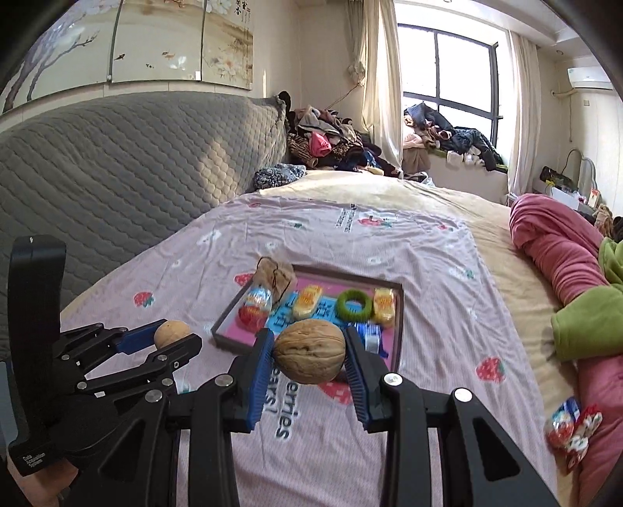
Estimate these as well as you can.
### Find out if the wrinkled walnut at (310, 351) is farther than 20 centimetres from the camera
No

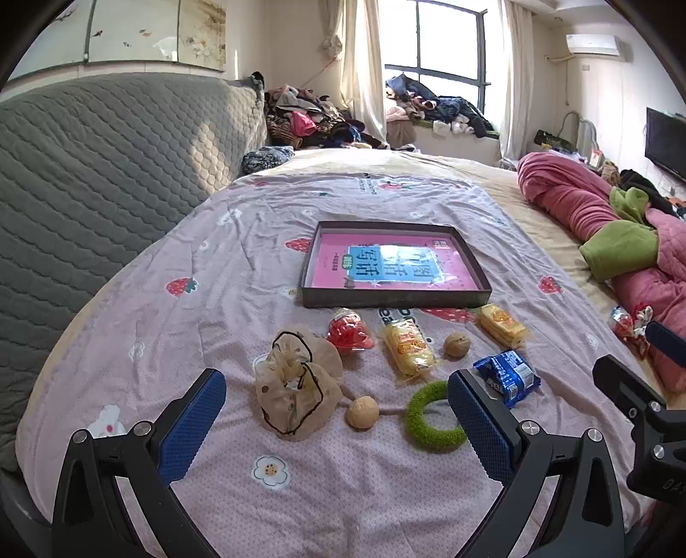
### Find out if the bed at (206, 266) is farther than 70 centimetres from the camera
No

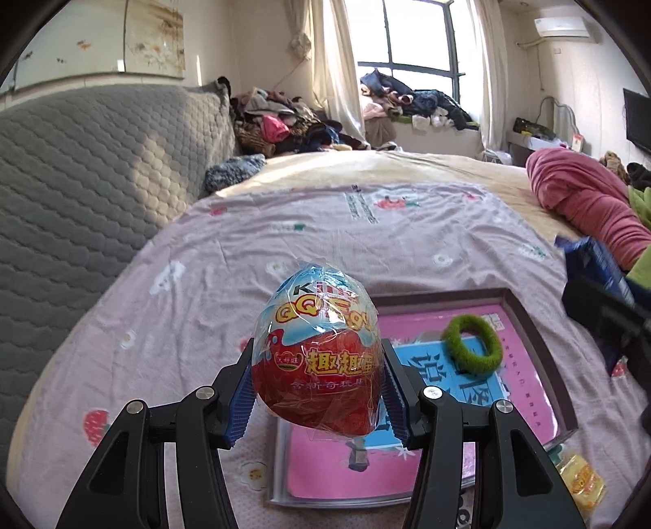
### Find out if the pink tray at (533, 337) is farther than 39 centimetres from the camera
No

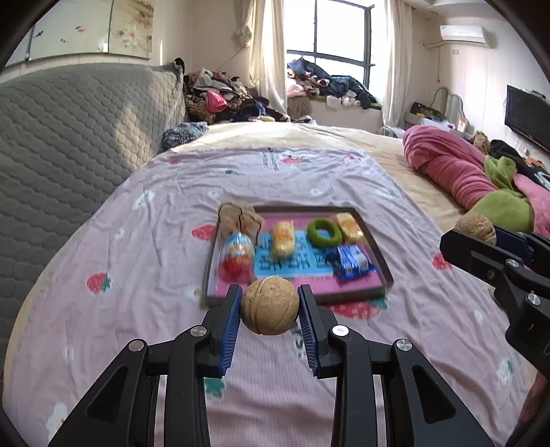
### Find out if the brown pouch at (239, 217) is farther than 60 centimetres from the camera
No

